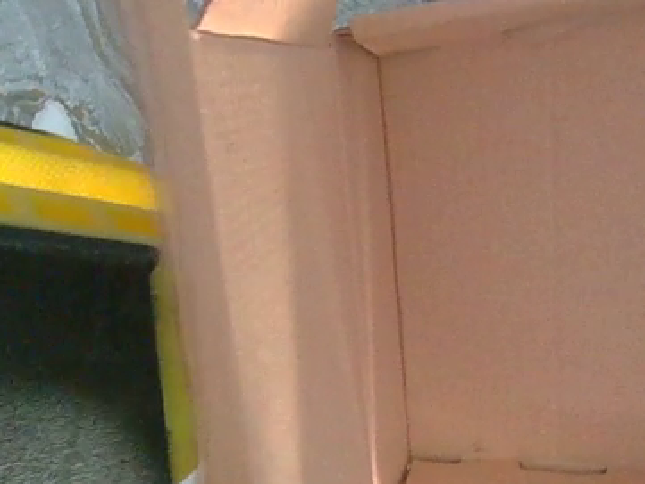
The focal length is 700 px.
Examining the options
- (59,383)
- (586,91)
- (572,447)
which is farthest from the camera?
(572,447)

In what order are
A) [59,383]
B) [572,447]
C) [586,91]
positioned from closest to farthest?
[59,383], [586,91], [572,447]

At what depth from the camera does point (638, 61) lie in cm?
20.2

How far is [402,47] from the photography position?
0.690 feet

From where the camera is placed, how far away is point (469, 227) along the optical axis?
0.222 metres

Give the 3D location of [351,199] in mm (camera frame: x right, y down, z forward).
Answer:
(7, -12, 194)

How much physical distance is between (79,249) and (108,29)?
18.6 centimetres

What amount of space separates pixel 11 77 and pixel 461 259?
177 mm

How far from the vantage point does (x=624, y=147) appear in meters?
0.208

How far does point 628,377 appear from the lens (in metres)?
0.222

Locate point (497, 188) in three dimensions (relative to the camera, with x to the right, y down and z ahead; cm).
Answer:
(5.2, -1.6, 21.8)

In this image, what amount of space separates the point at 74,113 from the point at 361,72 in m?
0.113

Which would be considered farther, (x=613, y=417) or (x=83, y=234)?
(x=613, y=417)

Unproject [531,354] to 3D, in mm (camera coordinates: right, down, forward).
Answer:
(65, 36, 227)

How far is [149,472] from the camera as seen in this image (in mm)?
92

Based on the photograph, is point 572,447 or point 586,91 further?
point 572,447

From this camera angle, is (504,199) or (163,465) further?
(504,199)

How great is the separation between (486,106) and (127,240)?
0.151m

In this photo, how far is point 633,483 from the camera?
225 millimetres

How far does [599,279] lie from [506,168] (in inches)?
1.69

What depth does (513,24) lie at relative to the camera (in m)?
0.205

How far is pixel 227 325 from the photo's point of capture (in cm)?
9.8
